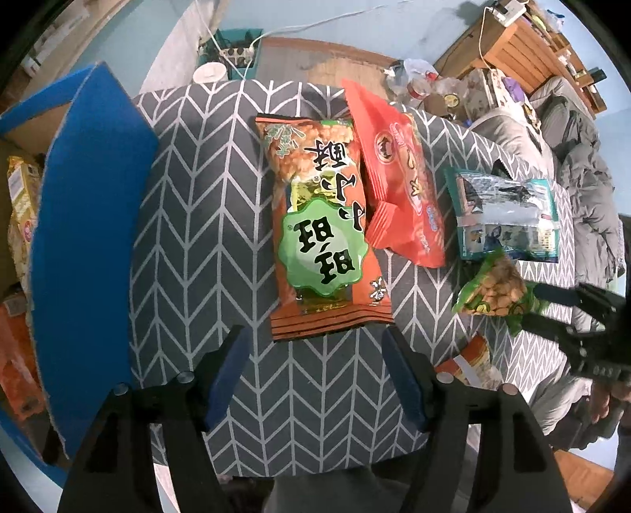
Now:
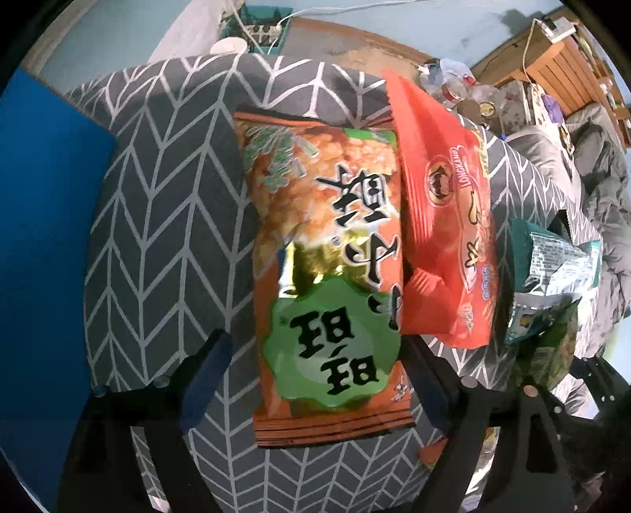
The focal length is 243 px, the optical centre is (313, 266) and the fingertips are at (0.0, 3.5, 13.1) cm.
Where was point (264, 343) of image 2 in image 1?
[278, 245]
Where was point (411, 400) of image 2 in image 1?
[391, 306]
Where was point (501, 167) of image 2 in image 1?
[441, 136]
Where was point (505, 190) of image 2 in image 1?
[448, 153]
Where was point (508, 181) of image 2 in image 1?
[450, 146]
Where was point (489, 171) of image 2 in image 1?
[431, 141]
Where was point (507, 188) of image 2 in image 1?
[449, 151]
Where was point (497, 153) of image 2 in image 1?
[437, 127]
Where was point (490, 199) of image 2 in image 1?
[434, 160]
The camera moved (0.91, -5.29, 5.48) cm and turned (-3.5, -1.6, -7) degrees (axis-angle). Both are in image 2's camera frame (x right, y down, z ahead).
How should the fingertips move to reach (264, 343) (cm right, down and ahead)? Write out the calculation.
Match in image 1: (278, 245)
Lens distortion: small
Without the rotation = (278, 245) rotated by (3.5, 1.6, 7) degrees = (288, 226)
Shift in y = 226 − 343 = -117 px
Pixels from centre = 226 − 266 = -40 px
Depth = (focal length × move down − pixels from centre × move ahead) / shift = (243 × (-5.29) − (-40) × 5.48) / (-117) = (-1285.47 − (-219.2)) / (-117) = -1066.27 / (-117) = 9.1 cm
Right of the camera = (x − centre x) × depth / focal length = (264 − 313) × 9.1 / 243 = -1.8 cm
Down from the camera = (y − centre y) × depth / focal length = (343 − 266) × 9.1 / 243 = 2.9 cm
From the fingertips = (right, down, depth) − fingertips = (-1.8, 2.9, 9.1) − (0.0, 3.5, 13.1) = (-1.8, -0.6, -4.0) cm
If I closed now, would that point be between the fingertips? maybe
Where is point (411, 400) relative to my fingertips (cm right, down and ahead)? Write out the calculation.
Match in image 1: (391, 306)
Lens distortion: too large to triangulate
Depth ≈ 13.9 cm
Right of the camera ≈ 6.8 cm
Down from the camera ≈ 9.2 cm
From the fingertips = (right, down, depth) − fingertips = (6.8, 9.2, 13.9) − (0.0, 3.5, 13.1) = (6.8, 5.7, 0.8) cm
If I closed now, would that point be between the fingertips? no
